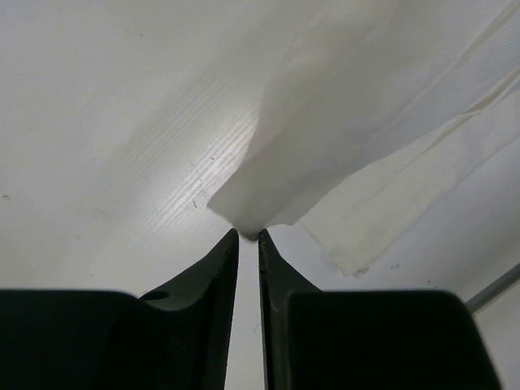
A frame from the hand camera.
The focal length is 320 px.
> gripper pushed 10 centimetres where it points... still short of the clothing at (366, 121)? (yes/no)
Yes.
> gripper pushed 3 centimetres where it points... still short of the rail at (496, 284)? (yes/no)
Yes.
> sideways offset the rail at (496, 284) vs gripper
Right: 24.6 centimetres.
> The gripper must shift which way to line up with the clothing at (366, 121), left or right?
Right.
